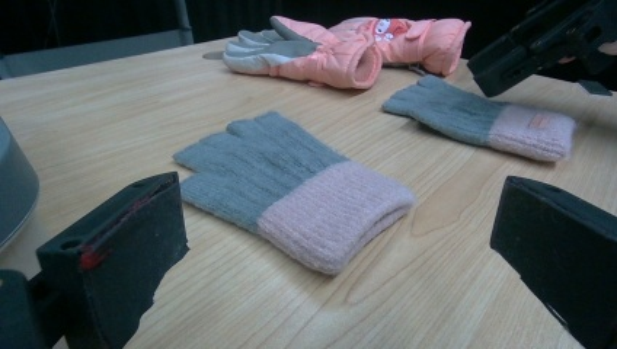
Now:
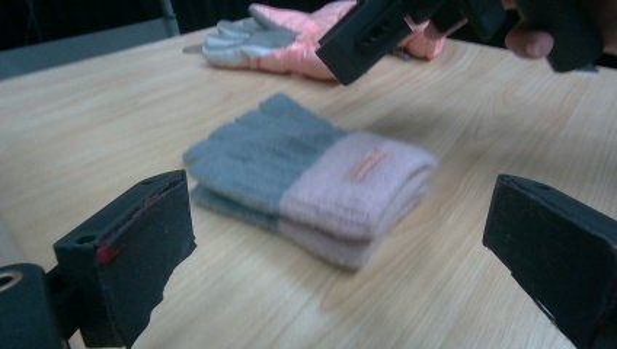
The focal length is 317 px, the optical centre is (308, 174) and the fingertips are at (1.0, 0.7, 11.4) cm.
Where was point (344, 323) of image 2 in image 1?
[354, 329]
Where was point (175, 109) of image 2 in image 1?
[196, 109]
